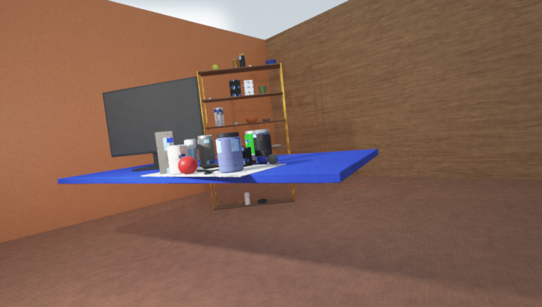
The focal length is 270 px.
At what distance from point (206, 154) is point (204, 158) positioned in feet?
0.07

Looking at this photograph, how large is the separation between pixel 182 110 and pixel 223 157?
64.1 cm

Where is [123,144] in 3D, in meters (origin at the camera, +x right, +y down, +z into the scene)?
(-0.824, -0.052, 1.502)

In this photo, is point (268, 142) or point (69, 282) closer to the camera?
point (268, 142)

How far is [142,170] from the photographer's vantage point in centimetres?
139.1

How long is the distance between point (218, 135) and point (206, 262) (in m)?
1.04

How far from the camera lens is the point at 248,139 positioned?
129.1cm

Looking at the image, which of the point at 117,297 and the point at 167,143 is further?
the point at 117,297

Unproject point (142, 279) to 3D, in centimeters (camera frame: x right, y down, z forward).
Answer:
(-71.3, 69.9, 148.6)

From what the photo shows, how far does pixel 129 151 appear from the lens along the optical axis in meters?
1.50

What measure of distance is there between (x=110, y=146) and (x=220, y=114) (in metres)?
1.42

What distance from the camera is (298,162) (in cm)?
100.3

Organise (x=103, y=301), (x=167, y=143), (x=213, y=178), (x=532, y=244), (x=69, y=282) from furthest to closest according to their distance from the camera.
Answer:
1. (x=69, y=282)
2. (x=532, y=244)
3. (x=103, y=301)
4. (x=167, y=143)
5. (x=213, y=178)

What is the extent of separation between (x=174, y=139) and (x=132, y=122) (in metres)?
0.27

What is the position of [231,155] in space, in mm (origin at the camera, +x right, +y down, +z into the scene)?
(-129, 5, 878)

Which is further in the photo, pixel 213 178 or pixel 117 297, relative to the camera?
pixel 117 297

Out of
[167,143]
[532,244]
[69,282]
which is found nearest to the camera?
[167,143]

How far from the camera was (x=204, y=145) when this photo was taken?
4.111ft

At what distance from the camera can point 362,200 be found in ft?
8.58

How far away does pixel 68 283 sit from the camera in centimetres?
153.1

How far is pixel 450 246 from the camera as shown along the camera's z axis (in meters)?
1.50

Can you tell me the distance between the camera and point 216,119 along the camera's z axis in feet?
9.37

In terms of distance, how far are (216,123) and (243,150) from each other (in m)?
1.92
